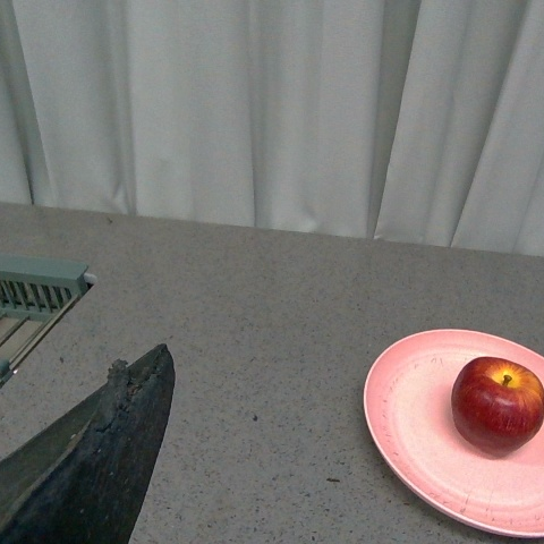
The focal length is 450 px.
(1) Would the horizontal pixel coordinate of the centre be smaller than that of the apple?
Solution: Yes
(2) To retreat from the apple, should a gripper at the image's centre head left or right in the picture?
Solution: Left
